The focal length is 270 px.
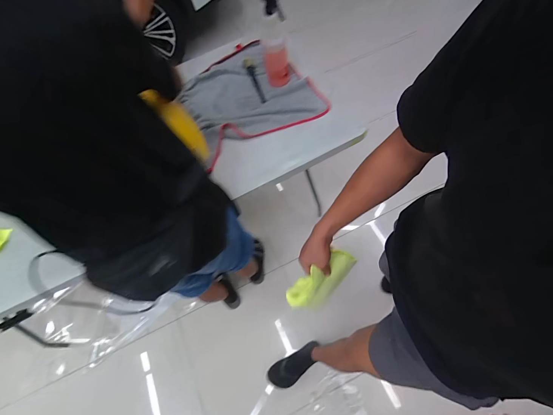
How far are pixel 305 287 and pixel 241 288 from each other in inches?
33.19

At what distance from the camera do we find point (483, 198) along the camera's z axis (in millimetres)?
426

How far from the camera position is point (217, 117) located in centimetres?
96.4

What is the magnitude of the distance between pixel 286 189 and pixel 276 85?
57.2cm

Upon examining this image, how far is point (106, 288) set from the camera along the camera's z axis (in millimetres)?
553

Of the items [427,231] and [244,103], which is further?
[244,103]

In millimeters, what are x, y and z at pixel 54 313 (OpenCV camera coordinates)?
(-1145, 547, 1393)

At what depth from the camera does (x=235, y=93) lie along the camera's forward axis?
101.3 cm

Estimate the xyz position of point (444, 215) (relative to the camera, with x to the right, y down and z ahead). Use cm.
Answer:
(28.0, 1.3, 45.0)

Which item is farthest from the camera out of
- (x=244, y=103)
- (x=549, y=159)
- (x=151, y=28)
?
(x=151, y=28)

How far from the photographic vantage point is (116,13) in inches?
17.30

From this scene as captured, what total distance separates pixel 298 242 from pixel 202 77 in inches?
37.30

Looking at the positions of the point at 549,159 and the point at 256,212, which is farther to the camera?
the point at 256,212

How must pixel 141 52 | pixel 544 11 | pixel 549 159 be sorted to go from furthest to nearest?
pixel 141 52
pixel 549 159
pixel 544 11

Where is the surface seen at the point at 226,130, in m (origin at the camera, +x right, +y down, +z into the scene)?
(-0.177, -0.270, 0.947)

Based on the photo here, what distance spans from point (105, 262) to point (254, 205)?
0.946 metres

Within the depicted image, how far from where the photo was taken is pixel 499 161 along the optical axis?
40.7cm

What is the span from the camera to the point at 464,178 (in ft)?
1.408

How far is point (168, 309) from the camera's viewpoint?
1387 mm

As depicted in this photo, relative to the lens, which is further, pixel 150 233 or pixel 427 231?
pixel 150 233

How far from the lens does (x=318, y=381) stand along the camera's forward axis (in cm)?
122.3

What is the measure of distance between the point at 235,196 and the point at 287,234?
0.720 metres

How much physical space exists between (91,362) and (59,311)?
1.027 feet
